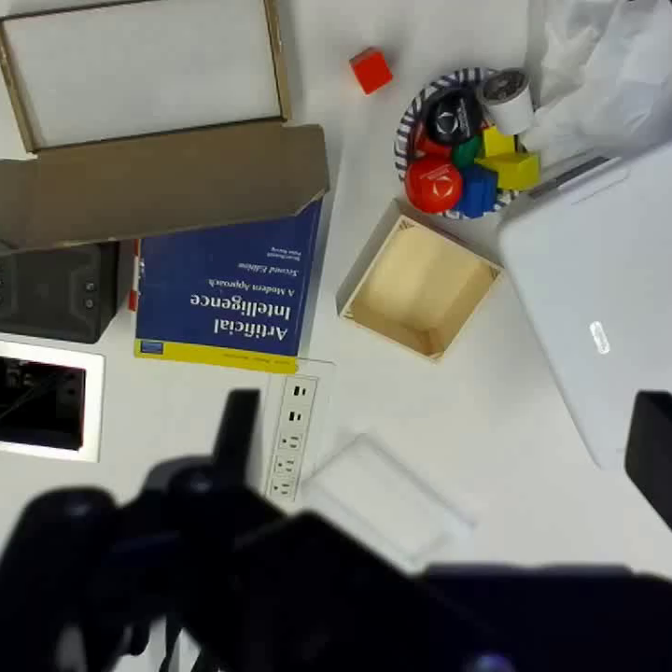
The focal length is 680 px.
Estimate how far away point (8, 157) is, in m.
0.72
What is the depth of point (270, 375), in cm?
84.2
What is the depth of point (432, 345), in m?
0.79
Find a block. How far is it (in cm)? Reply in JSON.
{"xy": [371, 70], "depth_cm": 64.5}
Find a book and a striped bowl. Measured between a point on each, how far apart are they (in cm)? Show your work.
Book: pixel (222, 280), depth: about 74.4 cm
Striped bowl: pixel (402, 150), depth: about 69.9 cm
Gap in the image plane: about 22.9 cm
Depth gap = 74.4 - 69.9 = 4.5 cm
Distance = sqrt(gap in the image plane^2 + depth gap^2) = sqrt(22.9^2 + 4.5^2) = 23.3 cm
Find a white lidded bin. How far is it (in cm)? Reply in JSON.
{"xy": [626, 288], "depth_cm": 68.3}
